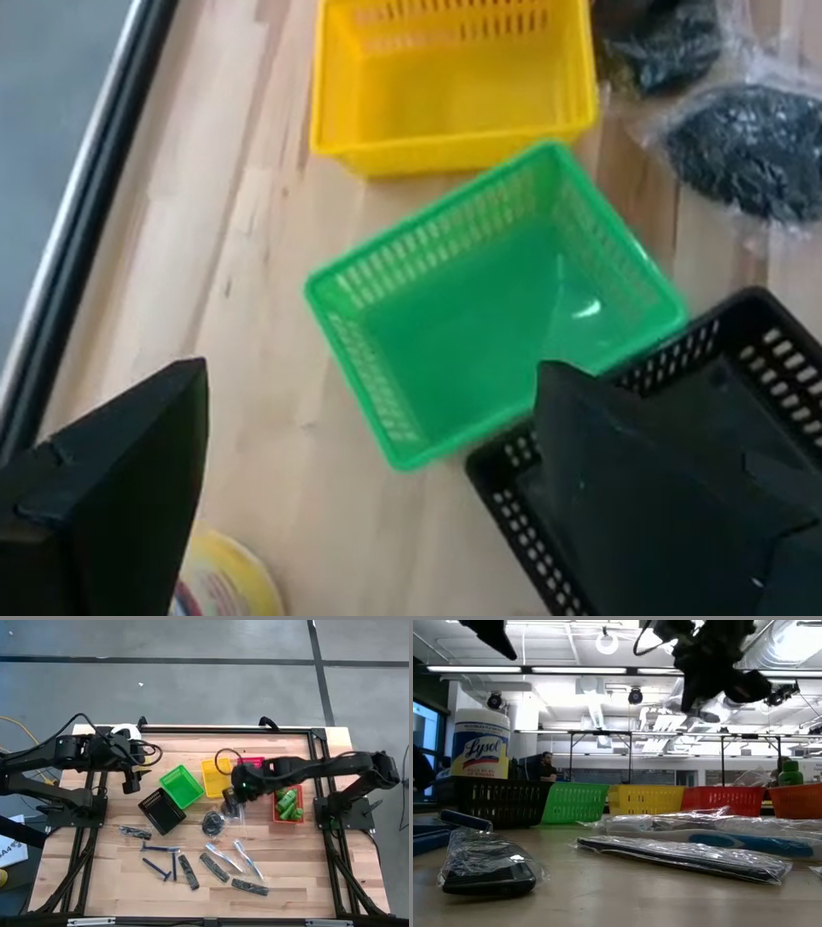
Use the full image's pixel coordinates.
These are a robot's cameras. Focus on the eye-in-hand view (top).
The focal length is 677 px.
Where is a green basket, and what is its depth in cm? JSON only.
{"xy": [498, 300], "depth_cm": 37.8}
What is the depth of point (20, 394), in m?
0.439
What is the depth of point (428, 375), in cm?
37.6
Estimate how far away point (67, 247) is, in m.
0.464
